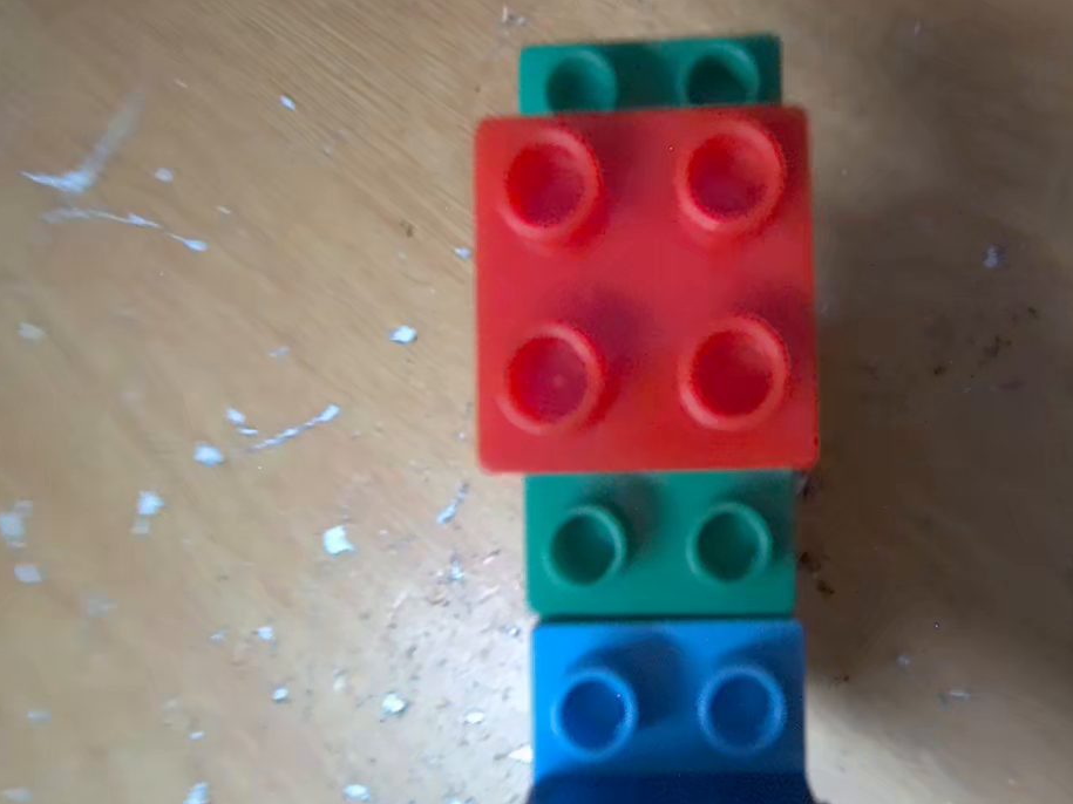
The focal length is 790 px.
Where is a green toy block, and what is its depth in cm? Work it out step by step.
Pixel: (637, 545)
Endpoints: (527, 546), (793, 543)
Size in the image = √((793 − 527)² + (546 − 543)²) = 266 px
True size ≈ 2.9 cm
Distance from the camera = focal length × true size ÷ size in the image = 790 × 2.9 ÷ 266 = 8.6 cm
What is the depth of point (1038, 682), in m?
0.143
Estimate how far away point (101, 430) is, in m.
0.233
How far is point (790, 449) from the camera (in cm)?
7.8
